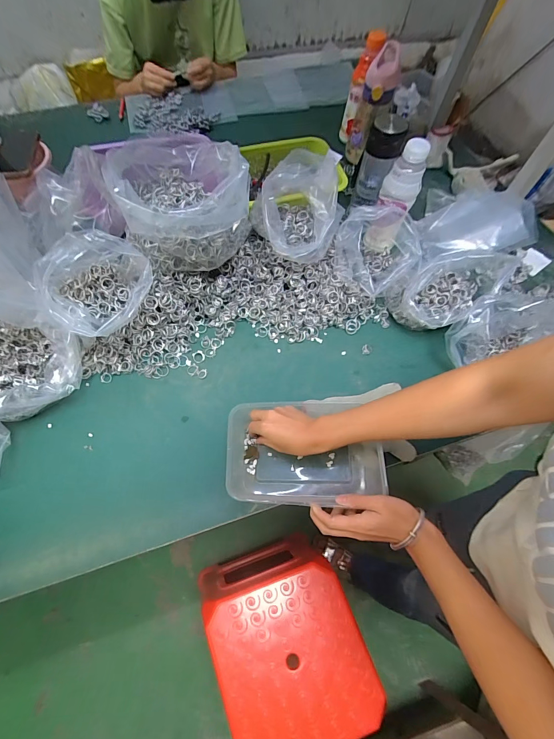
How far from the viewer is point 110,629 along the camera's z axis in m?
0.881

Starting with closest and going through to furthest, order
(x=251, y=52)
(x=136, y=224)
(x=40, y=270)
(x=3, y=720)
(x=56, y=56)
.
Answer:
(x=40, y=270)
(x=136, y=224)
(x=3, y=720)
(x=56, y=56)
(x=251, y=52)

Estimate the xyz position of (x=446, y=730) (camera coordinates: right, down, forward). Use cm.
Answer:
(40.7, 87.8, 73.1)

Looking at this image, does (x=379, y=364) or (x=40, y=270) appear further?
(x=379, y=364)

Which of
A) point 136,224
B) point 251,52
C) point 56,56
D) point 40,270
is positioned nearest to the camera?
point 40,270

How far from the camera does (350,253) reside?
0.656 meters

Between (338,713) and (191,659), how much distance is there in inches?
22.93

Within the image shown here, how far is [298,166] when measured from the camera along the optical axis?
1.907 ft

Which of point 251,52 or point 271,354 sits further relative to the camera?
point 251,52

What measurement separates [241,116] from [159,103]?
245mm

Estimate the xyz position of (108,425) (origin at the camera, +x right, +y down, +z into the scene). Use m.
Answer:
(-0.286, 0.099, 0.513)

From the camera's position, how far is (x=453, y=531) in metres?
0.626

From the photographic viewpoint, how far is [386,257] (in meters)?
0.720

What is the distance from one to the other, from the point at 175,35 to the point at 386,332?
1.227 m

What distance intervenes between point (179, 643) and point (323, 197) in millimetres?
1260

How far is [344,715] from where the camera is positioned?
0.530 m

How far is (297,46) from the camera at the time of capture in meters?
2.091

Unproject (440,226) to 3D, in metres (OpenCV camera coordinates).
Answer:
(0.350, -0.301, 0.796)

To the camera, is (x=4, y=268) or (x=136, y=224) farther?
(x=4, y=268)

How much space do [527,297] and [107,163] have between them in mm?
772

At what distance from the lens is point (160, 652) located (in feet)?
2.880

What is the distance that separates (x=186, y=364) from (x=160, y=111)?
845 mm

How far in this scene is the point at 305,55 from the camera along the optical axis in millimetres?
2181
